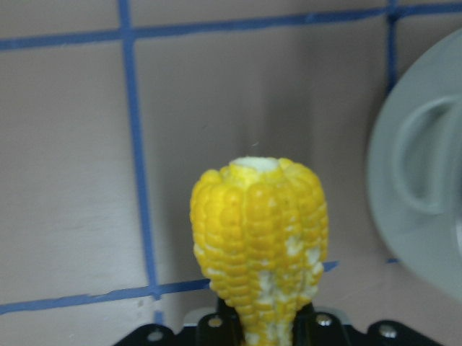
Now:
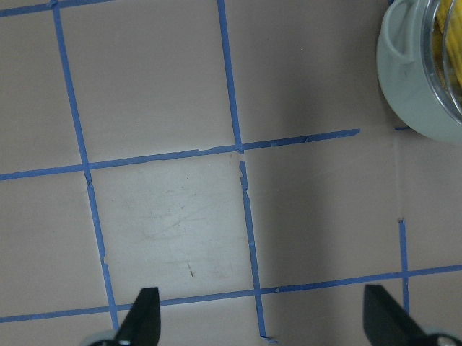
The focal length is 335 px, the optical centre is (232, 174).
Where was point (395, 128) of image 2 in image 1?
[390, 258]
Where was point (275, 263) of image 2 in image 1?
out of view
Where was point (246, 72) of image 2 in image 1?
[169, 176]
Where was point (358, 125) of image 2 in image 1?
[335, 258]
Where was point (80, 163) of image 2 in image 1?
out of view
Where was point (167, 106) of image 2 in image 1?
[42, 226]
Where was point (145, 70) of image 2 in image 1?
[4, 170]
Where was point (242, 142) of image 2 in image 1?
[163, 280]
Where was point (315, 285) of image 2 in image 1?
out of view
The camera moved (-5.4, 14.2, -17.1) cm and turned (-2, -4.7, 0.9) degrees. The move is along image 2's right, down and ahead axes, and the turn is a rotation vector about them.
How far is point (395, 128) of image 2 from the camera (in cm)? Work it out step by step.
Same point in image 1: (390, 258)
Lens distortion: small
Corrected for the turn = (390, 258) rotated by (2, 4.7, -0.9) degrees = (425, 246)
Shift in y = 246 − 128 = 118 px
Pixels from centre = 246 − 174 = 72 px
Depth = (focal length × move down − pixels from centre × move ahead) ÷ shift = (335 × 14.2 − 72 × (-17.1)) ÷ 118 = (4757 − (-1231.2)) ÷ 118 = 5988.2 ÷ 118 = 50.7 cm
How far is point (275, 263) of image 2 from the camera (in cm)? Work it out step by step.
Same point in image 1: out of view, so can't triangulate
Depth ≈ 53.7 cm
